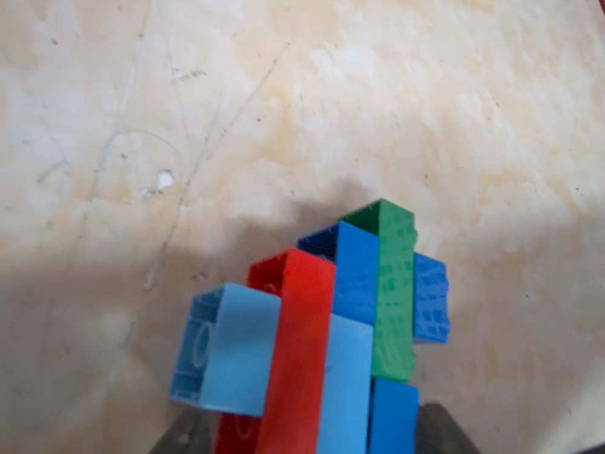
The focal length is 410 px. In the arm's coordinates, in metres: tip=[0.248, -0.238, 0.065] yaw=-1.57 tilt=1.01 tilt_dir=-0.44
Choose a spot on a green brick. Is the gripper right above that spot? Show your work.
Green brick: at (383, 217)
Spot straight below the gripper: (262, 419)
Offset right in the picture ≈ 0.051 m
Offset up in the picture ≈ 0.067 m
Picture right, in the arm's axes = (cos(yaw), sin(yaw)) = (cos(-1.57), sin(-1.57)) = (0.001, -1.000)
Picture up, in the arm's axes = (-sin(yaw), cos(yaw)) = (1.000, 0.001)
Move = offset right × picture right + offset up × picture up = 0.051 × (0.001, -1.000) + 0.067 × (1.000, 0.001) = (0.067, -0.051) m
Target = tip + move = (0.248, -0.238) + (0.067, -0.051) = (0.315, -0.289) m
Length of the move = √(0.067² + (-0.051)²) = 0.084 m
Lined up (within 0.02 m)? 0.084 ≥ 0.02, so no
